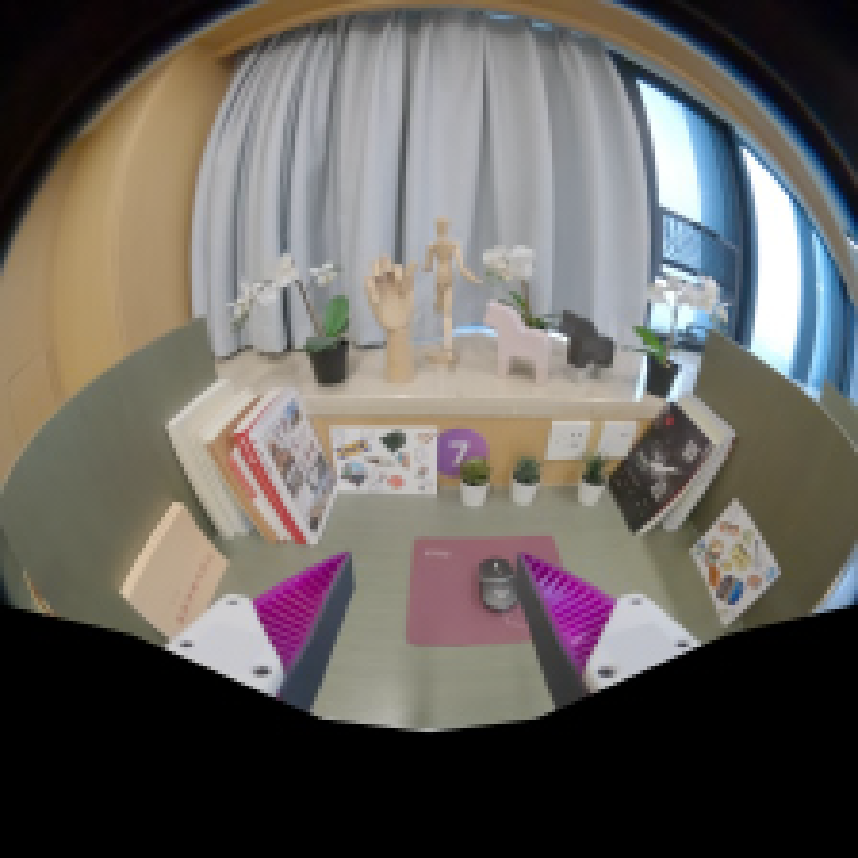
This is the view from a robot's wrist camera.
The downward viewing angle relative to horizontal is 31 degrees.
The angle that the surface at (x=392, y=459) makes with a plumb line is 9 degrees.
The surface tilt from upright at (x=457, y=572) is 89 degrees.
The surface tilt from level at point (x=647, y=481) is 64 degrees.
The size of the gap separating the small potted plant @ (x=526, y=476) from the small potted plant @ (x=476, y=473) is 2 inches.
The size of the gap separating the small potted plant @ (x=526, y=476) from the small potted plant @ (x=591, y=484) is 4 inches.
